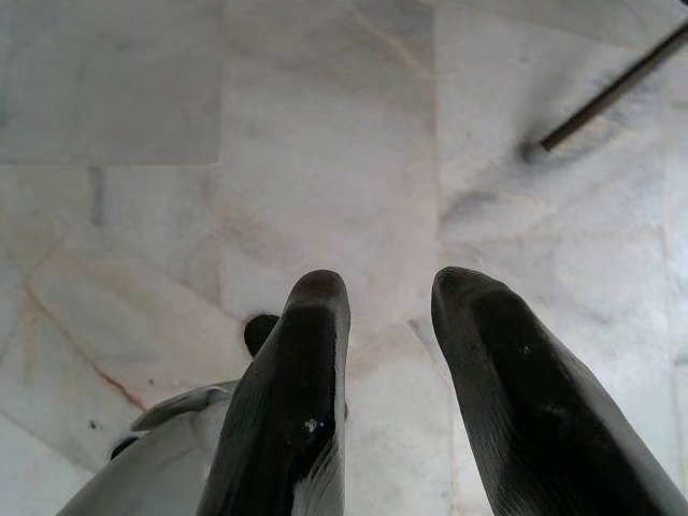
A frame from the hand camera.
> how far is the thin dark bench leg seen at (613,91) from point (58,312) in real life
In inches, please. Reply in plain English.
About 33.6 in apart.
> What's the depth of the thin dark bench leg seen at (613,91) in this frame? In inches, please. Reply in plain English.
The thin dark bench leg seen at (613,91) sits about 21.5 in away.
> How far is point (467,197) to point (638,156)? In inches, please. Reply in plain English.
The distance is about 10.3 in.
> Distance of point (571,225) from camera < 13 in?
Nope
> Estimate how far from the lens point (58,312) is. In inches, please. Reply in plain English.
It's 26.5 in away.
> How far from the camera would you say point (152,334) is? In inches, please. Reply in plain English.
26.1 in.
